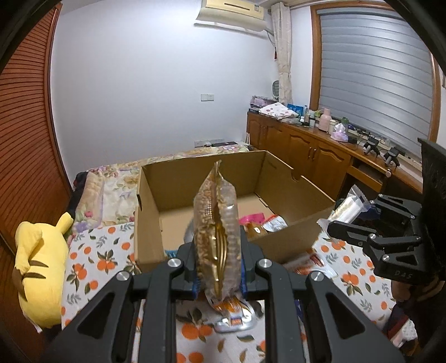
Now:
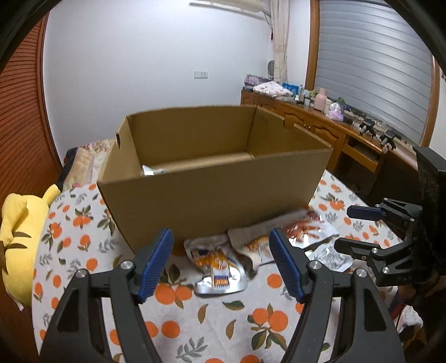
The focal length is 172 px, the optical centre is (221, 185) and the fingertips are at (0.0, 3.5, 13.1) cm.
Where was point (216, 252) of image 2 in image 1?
[231, 298]
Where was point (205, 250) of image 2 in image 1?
[223, 296]
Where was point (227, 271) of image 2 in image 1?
[240, 313]
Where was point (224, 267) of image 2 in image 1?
[238, 310]
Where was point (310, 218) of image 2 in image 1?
[312, 262]
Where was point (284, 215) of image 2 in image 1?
[289, 262]
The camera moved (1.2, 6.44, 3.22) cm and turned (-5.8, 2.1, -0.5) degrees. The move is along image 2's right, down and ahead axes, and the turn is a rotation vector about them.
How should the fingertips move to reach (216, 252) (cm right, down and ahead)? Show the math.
Match in image 1: (231, 298)
Lens distortion: too large to triangulate
Depth by eye ≈ 20.3 cm
Right of the camera ≈ -0.7 cm
Down from the camera ≈ 8.3 cm
From the fingertips = (right, down, depth) - fingertips = (-0.7, 8.3, 20.3) - (0.0, 3.5, 13.1) = (-0.7, 4.8, 7.2) cm
Is that point where the fingertips would close? no
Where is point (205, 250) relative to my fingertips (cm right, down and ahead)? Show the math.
Match in image 1: (223, 296)
Lens distortion: too large to triangulate
Depth by eye ≈ 20.4 cm
Right of the camera ≈ -2.0 cm
Down from the camera ≈ 8.1 cm
From the fingertips = (right, down, depth) - fingertips = (-2.0, 8.1, 20.4) - (0.0, 3.5, 13.1) = (-2.0, 4.6, 7.3) cm
Is that point where the fingertips would close? no
